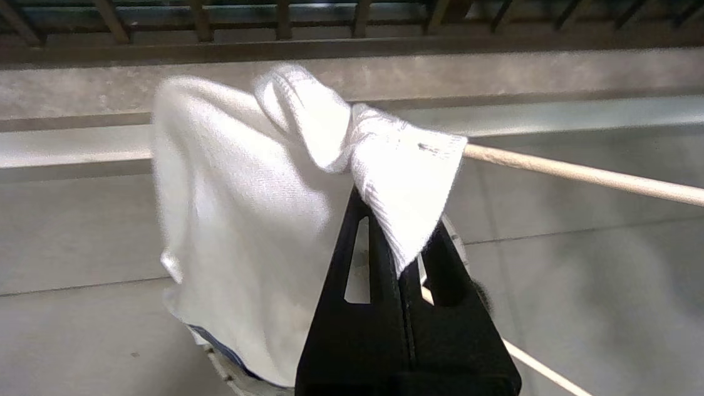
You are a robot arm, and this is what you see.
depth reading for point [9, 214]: 86.5 cm
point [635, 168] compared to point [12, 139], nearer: point [12, 139]
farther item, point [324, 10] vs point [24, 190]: point [24, 190]
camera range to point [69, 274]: 84.0 cm
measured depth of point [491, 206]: 99.3 cm
